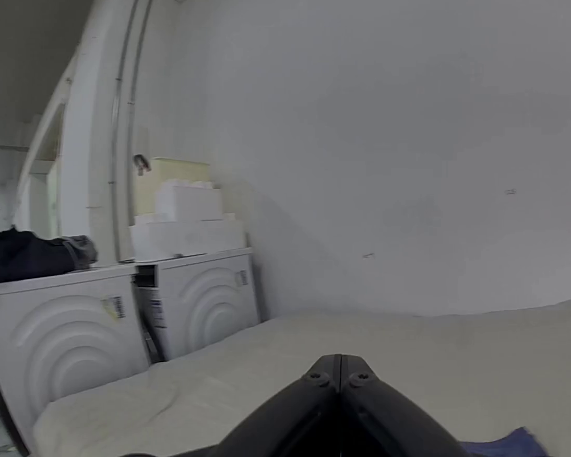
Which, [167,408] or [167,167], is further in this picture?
[167,167]

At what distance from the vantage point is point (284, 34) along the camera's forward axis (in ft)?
4.873

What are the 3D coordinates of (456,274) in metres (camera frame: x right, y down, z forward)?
(0.685, 0.192, 1.044)

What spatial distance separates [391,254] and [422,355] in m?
0.577

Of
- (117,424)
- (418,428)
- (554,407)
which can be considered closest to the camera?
(418,428)

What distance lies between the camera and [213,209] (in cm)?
141.1

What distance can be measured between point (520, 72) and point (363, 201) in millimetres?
916

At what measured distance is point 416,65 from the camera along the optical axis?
3.594 feet

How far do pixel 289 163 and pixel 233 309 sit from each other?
0.769 meters

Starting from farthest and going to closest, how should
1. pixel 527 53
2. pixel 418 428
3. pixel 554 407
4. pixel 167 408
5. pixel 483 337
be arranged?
pixel 527 53, pixel 483 337, pixel 167 408, pixel 554 407, pixel 418 428

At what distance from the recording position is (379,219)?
1.231 meters

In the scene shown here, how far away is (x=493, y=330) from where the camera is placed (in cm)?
72.0

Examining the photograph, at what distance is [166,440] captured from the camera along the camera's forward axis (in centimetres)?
46.7

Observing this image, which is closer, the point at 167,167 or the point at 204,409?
the point at 204,409

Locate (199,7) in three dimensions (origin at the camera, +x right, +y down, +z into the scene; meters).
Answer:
(-0.801, -1.804, 1.970)

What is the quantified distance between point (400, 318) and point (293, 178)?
841mm

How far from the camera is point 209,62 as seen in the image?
1.846 m

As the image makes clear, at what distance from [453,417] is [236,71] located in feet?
6.402

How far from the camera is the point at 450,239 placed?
1060 millimetres

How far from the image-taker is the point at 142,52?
1.906 m

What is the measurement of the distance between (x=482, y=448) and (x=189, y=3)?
314.7 cm

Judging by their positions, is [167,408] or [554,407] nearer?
[554,407]

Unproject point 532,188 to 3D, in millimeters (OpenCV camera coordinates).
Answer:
(941, -159, 858)
